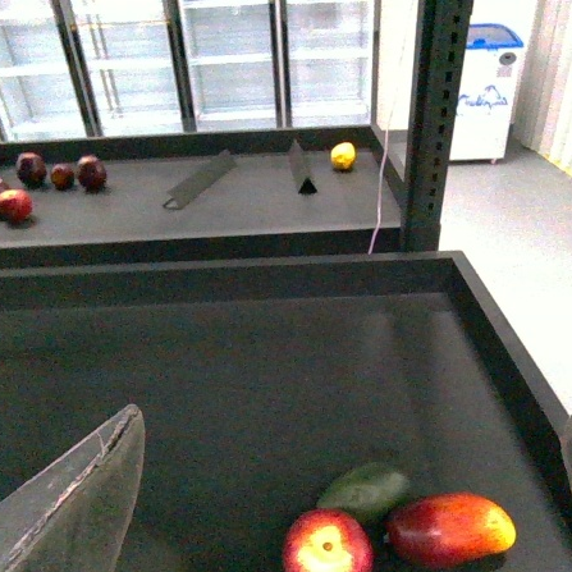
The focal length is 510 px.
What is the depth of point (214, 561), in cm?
49.6
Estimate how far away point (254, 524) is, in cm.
52.8
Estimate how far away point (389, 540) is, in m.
0.485
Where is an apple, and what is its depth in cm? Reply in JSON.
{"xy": [326, 558], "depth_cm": 43.2}
